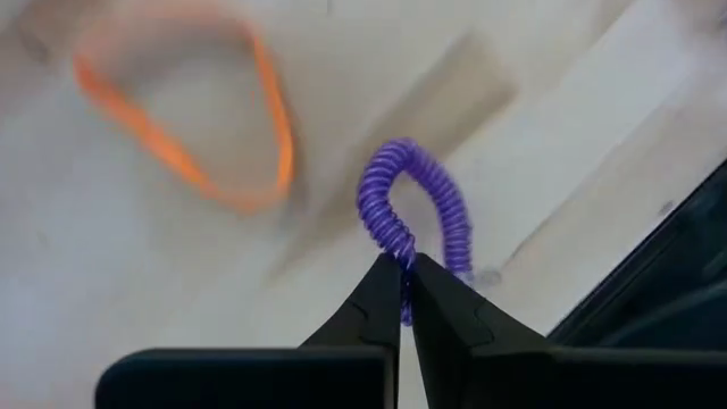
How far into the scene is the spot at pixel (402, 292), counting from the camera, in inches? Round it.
Its depth is about 3 inches.
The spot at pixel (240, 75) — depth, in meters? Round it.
0.11 meters.
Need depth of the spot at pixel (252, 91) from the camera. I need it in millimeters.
The spot at pixel (252, 91) sits about 117 millimeters away.
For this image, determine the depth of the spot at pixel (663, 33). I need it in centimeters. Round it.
Depth: 14 centimeters.
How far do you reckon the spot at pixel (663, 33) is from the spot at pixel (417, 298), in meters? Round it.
It comes to 0.15 meters.
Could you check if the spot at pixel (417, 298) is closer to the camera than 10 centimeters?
Yes
